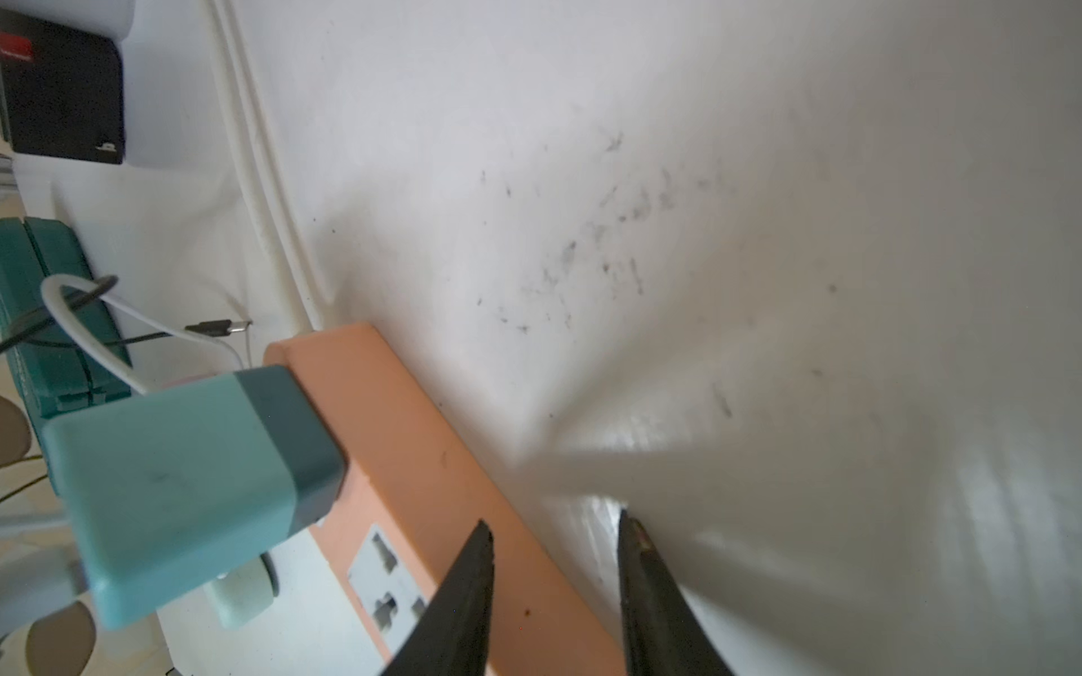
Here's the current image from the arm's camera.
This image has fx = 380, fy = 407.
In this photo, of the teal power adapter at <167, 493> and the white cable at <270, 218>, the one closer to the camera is the teal power adapter.
